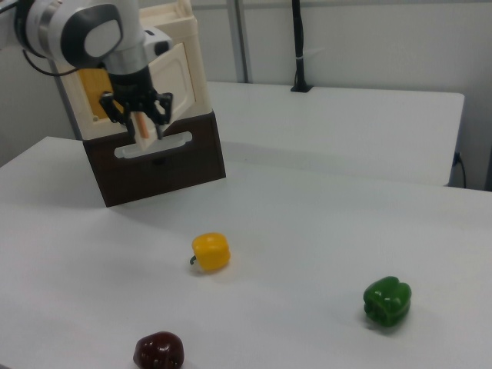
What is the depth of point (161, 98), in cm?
89.0
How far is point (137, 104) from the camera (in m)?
0.895
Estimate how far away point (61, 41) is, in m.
0.668
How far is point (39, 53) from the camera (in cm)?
72.0
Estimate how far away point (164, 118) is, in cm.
91.7
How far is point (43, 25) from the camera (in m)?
0.676
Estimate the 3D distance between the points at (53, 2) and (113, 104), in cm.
25.3
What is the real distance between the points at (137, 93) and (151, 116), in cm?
7.0
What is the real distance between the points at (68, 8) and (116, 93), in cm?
20.6
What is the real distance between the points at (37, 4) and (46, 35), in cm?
5.3
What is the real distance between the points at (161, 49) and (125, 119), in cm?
16.8
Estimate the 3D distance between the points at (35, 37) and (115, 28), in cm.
11.6
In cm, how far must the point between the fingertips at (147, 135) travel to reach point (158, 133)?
3.6
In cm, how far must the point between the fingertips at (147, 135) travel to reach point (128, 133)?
3.8
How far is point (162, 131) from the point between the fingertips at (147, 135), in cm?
4.2
